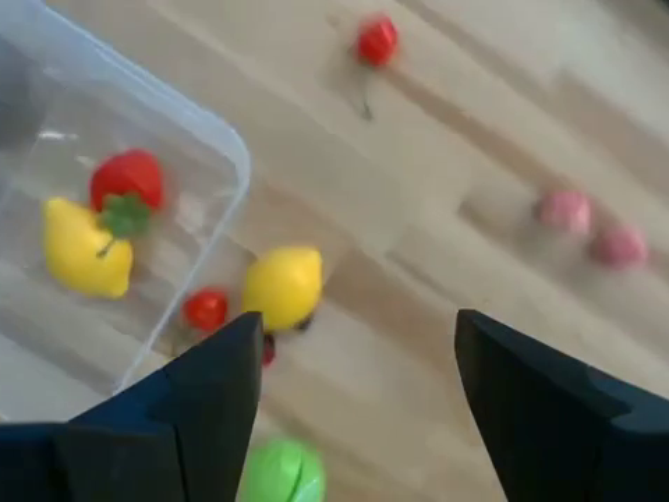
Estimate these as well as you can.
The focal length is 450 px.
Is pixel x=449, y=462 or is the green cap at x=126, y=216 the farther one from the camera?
Pixel x=449, y=462.
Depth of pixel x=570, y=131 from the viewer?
Approximately 29.7 cm.
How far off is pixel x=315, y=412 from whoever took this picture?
Approximately 30.2 cm.
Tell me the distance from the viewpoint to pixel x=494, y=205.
Approximately 29.7 cm.
